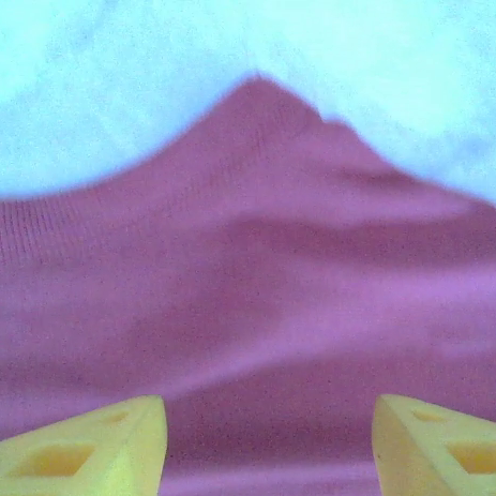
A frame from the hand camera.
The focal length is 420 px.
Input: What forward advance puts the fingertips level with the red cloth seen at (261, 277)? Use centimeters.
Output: 5.7 centimetres
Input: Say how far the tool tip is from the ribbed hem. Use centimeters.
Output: 9.2 centimetres
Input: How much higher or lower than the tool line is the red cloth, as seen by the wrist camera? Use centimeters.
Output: up: 0.4 centimetres
